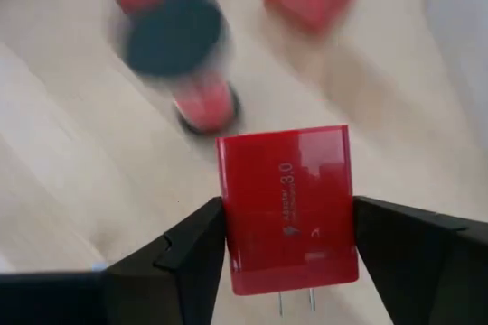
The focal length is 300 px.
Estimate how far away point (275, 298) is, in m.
0.19
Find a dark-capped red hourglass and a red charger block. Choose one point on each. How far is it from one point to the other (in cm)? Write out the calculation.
Dark-capped red hourglass: pixel (189, 62), depth ≈ 11.8 cm
Red charger block: pixel (284, 195), depth ≈ 9.8 cm
Offset in the image plane ≈ 6.3 cm
Depth offset = 11.8 - 9.8 = 2.0 cm
Total distance = √(offset in the image plane² + depth offset²) = √(6.3² + 2.0²) = 6.6 cm
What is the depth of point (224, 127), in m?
0.21
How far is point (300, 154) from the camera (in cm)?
9.7
